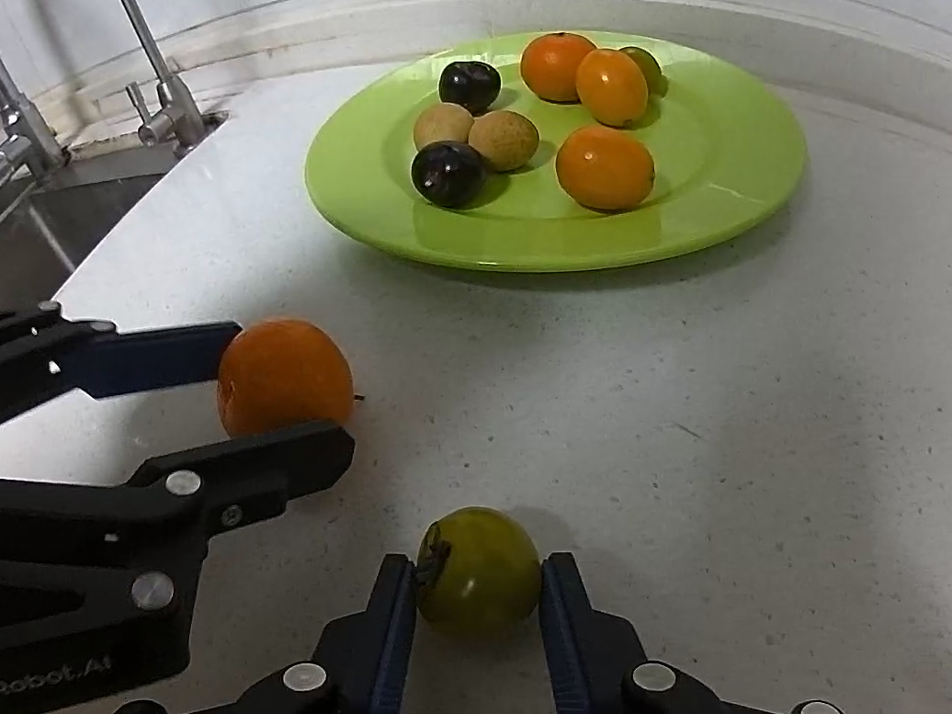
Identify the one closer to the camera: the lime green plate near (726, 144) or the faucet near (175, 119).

the lime green plate

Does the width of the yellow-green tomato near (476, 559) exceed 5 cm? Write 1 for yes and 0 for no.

0

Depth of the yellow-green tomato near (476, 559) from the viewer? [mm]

110 mm

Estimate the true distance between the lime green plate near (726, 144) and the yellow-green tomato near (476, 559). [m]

0.200 m

